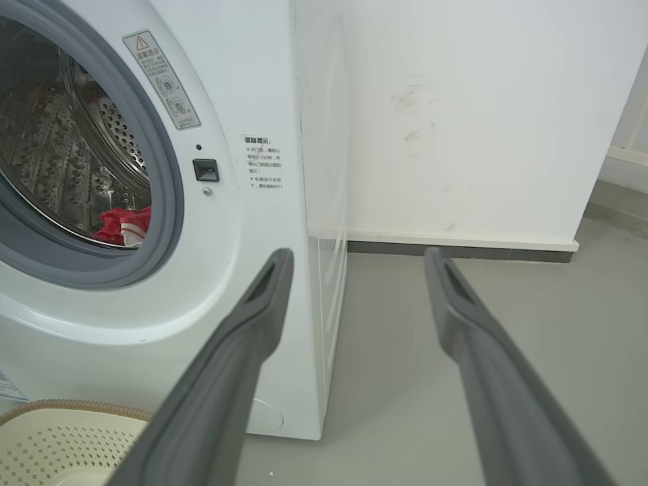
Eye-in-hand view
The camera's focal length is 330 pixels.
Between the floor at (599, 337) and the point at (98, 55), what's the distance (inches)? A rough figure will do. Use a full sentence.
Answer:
Taking depth into account, the floor at (599, 337) and the point at (98, 55) are 39 in apart.
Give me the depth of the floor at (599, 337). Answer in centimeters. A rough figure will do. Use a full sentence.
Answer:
The depth of the floor at (599, 337) is 70 cm.
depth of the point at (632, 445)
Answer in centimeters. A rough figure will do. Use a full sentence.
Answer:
The point at (632, 445) has a depth from the camera of 50 cm.
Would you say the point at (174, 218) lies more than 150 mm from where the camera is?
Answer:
yes
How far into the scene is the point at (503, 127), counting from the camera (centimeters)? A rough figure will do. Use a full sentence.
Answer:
The distance between the lens and the point at (503, 127) is 78 cm.
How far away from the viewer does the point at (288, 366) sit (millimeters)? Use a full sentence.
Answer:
The z-distance from the camera to the point at (288, 366) is 448 mm.
